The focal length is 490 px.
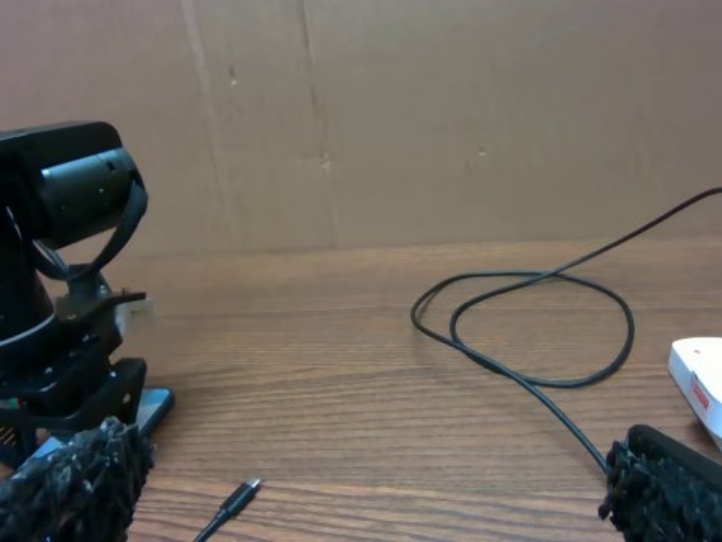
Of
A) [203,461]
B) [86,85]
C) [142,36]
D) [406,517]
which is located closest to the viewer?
[406,517]

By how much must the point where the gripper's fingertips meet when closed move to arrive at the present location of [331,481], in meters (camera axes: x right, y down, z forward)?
(-0.023, 0.100, 0.219)

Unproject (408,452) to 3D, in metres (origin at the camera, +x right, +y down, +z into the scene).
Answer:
(0.032, 0.121, 0.324)

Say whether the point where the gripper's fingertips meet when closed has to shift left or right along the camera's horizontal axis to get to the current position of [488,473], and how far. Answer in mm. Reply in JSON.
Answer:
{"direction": "right", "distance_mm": 75}

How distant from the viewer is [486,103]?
54.4 centimetres

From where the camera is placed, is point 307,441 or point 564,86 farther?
point 564,86

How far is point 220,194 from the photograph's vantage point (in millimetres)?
656

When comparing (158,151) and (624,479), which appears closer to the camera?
(624,479)

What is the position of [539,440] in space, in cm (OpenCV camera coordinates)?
(11.8, 11.2, 31.7)

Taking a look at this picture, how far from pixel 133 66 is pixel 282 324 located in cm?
37.8

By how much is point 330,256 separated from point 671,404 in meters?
0.414

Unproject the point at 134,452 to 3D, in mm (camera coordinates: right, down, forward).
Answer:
(-43, 35, 95)

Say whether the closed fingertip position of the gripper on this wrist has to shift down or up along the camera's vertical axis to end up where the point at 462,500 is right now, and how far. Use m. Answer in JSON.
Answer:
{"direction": "down", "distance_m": 0.101}

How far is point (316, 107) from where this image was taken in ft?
1.914

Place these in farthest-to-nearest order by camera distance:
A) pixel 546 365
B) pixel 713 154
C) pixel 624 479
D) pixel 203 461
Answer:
pixel 713 154 > pixel 546 365 > pixel 203 461 > pixel 624 479

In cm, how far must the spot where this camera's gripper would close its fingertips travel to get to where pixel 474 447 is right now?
25.0

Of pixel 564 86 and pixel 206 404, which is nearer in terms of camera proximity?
pixel 206 404

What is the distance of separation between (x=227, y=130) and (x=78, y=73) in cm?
20.0

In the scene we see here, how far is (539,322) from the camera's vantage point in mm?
437

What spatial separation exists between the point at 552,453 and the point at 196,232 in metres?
0.546

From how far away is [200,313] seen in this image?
540 millimetres

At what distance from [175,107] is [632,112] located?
0.539 meters

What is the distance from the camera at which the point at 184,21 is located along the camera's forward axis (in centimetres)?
57.2

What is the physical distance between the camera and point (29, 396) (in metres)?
0.274

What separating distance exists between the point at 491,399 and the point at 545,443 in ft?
0.176

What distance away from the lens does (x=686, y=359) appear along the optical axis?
1.042 ft

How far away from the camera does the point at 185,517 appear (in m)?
0.305
